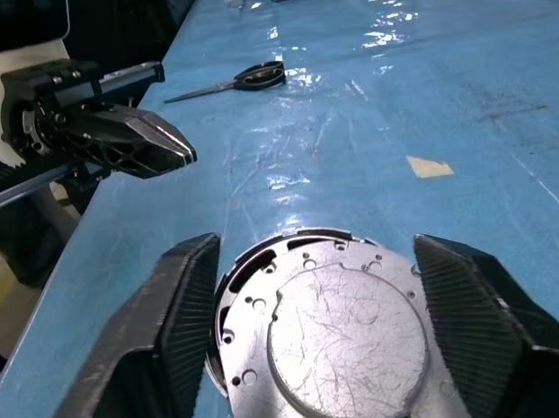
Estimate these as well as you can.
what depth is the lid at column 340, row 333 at ~10 centimeters
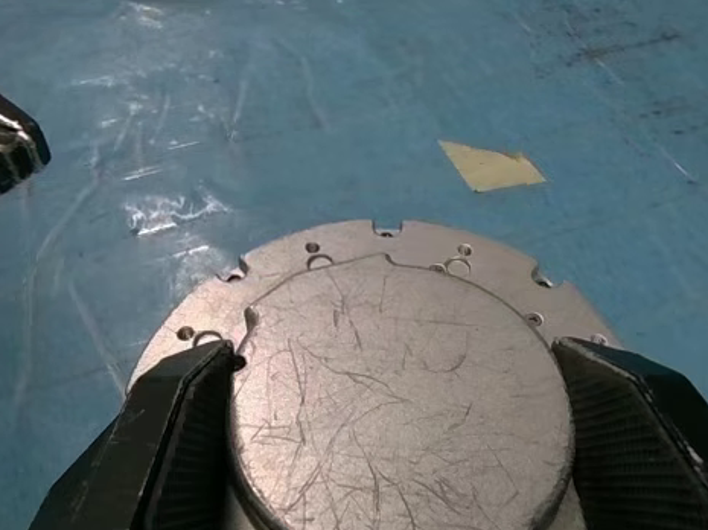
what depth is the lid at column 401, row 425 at ~9 centimeters
